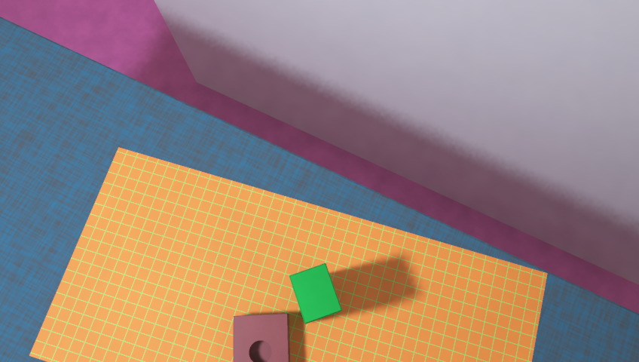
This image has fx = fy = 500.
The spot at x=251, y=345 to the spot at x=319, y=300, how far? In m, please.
0.101 m
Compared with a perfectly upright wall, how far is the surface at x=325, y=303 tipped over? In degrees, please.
90 deg
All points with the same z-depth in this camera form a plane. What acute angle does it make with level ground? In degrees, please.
15 deg
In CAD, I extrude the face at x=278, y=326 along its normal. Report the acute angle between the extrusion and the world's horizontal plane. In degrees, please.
90 deg
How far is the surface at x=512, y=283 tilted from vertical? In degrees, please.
90 deg
